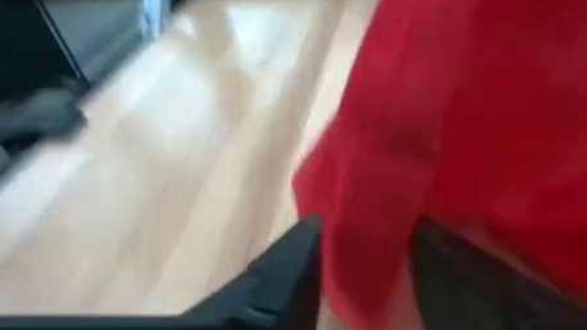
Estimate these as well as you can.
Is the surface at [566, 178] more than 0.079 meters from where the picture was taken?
Yes.
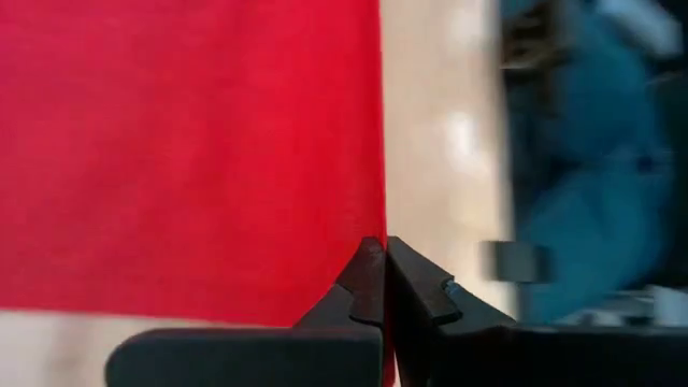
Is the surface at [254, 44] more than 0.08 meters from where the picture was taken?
Yes.
